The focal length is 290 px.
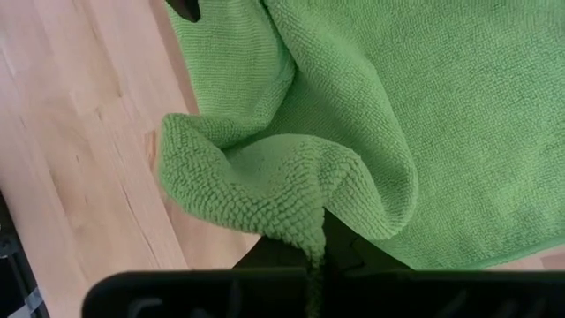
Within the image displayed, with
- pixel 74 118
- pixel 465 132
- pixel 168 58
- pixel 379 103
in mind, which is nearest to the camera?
pixel 379 103

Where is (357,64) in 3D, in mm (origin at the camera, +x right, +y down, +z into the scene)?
(44, -53, 159)

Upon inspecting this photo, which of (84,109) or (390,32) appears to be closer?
(390,32)

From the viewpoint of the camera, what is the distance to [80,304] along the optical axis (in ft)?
0.812

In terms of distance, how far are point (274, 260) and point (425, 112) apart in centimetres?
15.9

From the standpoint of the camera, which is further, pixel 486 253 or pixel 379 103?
pixel 486 253

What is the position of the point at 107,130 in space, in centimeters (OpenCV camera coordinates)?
(-13.6, -2.4, 22.5)

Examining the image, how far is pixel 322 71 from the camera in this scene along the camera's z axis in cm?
15.2

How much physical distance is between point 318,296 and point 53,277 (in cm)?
28.0

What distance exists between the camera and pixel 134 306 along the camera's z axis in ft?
0.119

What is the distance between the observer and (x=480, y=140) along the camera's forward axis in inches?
6.90

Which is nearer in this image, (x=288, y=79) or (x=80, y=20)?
(x=288, y=79)

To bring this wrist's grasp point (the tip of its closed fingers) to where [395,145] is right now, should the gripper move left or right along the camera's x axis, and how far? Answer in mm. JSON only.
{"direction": "right", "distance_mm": 54}

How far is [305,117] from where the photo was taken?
0.178 metres

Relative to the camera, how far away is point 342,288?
0.203 ft

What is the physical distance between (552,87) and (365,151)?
117 mm

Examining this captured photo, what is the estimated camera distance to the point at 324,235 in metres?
0.076

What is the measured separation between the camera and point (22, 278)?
0.838ft

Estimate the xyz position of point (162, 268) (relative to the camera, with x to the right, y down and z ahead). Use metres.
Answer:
(-0.093, 0.086, 0.228)

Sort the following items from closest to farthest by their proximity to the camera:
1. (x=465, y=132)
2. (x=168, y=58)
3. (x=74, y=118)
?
(x=465, y=132)
(x=168, y=58)
(x=74, y=118)

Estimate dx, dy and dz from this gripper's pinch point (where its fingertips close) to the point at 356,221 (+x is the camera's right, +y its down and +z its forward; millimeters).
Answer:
(23, 8, 17)

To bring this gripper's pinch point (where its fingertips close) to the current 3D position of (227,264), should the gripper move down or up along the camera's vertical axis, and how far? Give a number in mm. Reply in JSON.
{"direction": "down", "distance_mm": 60}

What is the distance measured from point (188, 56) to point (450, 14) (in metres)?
0.168

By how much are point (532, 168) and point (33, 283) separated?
1.308 ft

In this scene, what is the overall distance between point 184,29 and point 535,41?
0.215m

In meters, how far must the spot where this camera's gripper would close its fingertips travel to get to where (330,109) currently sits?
0.074

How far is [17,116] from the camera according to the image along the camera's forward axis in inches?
9.48
